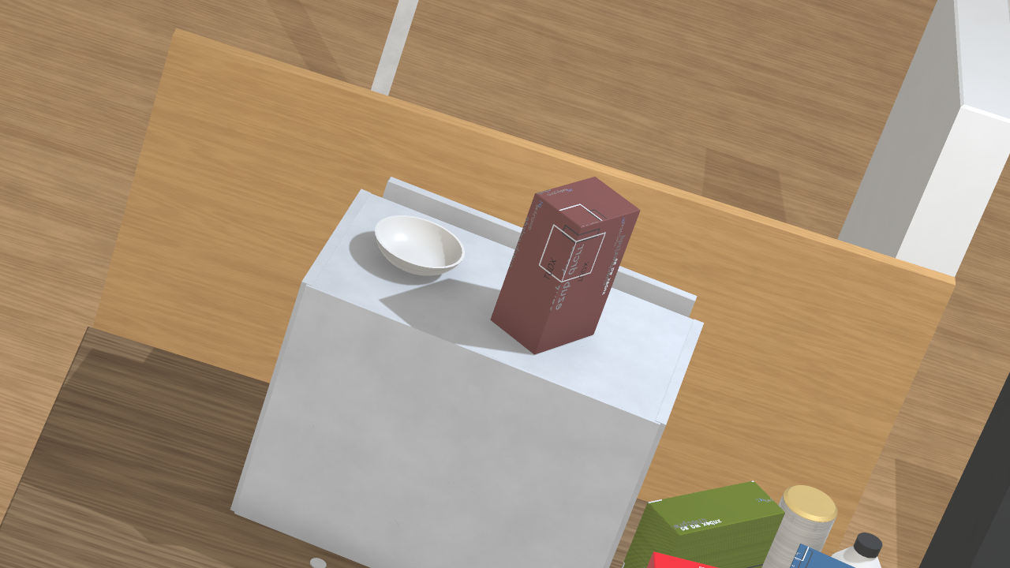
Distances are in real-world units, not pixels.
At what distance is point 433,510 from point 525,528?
10.3 cm

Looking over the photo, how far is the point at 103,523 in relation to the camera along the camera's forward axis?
10.652ft

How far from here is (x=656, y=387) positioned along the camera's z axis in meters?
3.215

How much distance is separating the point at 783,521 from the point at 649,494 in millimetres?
396

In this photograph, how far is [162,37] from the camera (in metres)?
5.653

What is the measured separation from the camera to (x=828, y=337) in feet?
12.120

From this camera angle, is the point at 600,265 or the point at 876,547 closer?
the point at 600,265

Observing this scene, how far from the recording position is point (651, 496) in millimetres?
3835

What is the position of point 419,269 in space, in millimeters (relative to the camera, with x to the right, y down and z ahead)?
(-92, -16, 3231)

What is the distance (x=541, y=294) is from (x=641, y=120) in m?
2.815

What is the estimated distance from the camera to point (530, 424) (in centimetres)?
319.1

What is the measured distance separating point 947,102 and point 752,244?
890mm

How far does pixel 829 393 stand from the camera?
3733mm

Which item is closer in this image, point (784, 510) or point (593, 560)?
point (593, 560)

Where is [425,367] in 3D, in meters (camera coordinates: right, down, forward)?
(-0.084, 0.088, 3.189)

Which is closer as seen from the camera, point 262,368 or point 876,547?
point 876,547

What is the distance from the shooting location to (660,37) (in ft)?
20.678
